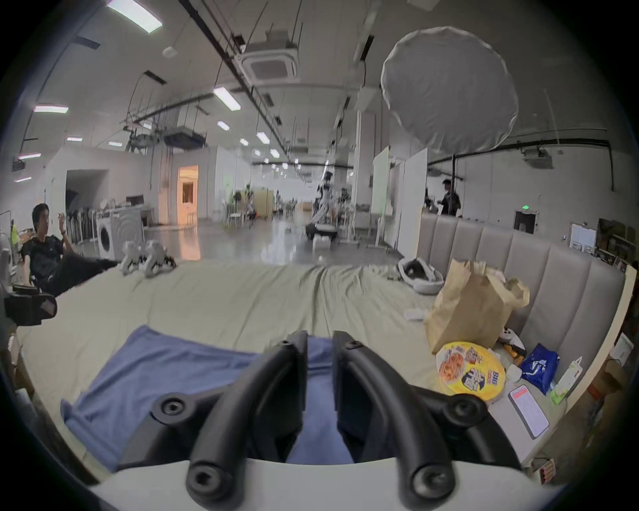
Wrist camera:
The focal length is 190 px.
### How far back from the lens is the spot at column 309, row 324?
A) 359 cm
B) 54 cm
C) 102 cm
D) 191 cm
B

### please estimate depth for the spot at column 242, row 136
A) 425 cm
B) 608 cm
B

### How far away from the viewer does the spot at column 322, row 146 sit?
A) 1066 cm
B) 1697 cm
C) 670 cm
C

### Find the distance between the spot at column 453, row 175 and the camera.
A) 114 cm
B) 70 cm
A

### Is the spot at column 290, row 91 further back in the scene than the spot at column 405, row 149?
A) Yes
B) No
B

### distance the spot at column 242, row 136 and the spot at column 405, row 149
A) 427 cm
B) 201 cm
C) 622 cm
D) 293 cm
C

